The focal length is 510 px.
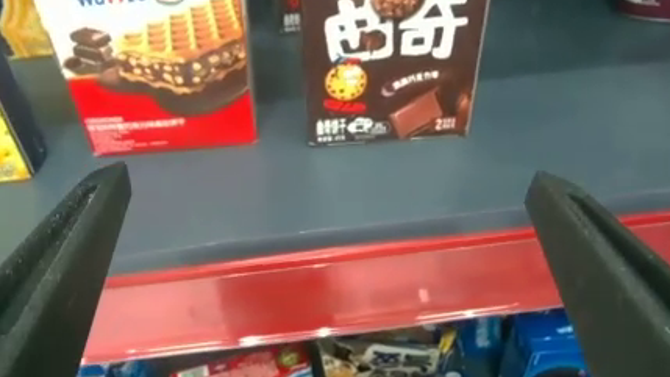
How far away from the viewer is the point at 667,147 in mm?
294

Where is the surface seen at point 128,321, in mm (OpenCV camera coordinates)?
(-94, 61, 224)

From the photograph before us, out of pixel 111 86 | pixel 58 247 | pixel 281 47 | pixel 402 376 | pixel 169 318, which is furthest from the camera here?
pixel 402 376

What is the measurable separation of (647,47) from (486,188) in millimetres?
223

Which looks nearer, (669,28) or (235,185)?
(235,185)

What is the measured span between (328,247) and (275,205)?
0.04 m

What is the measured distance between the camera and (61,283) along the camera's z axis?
0.08m

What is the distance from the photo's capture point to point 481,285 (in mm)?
245

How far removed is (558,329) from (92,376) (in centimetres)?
49.1

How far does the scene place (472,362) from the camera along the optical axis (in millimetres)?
632

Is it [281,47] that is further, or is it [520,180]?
[281,47]

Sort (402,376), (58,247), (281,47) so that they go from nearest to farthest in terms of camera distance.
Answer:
(58,247) → (281,47) → (402,376)

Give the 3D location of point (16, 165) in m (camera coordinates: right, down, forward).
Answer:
(-0.177, -0.013, 0.269)

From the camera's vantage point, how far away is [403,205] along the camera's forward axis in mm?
254

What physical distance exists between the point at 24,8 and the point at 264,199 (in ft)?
0.94

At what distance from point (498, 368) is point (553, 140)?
413 millimetres

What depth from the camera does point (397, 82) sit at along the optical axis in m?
0.28

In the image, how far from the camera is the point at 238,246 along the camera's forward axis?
235 millimetres

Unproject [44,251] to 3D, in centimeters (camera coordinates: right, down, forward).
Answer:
(-5.5, 1.2, 9.1)

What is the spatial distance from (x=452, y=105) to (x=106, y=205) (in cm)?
22.0

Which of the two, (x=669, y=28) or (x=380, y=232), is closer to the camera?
(x=380, y=232)

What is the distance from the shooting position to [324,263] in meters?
0.23

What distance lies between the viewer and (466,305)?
24.6 cm
